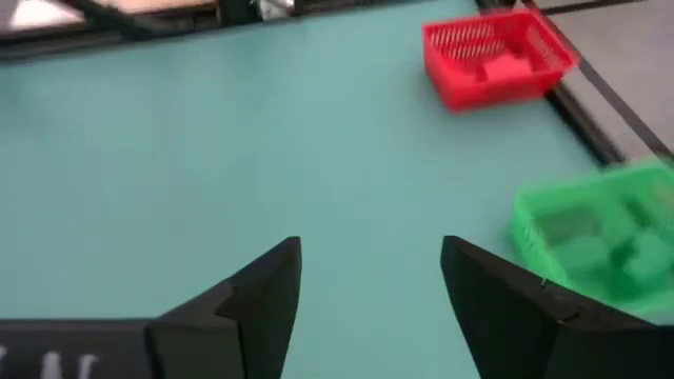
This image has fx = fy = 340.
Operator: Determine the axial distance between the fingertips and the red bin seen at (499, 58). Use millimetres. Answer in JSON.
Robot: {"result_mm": 339}
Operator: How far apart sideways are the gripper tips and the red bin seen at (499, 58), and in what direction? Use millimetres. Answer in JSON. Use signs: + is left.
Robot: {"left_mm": -180}
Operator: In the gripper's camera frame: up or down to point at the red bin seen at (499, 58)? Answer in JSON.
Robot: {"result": "up"}
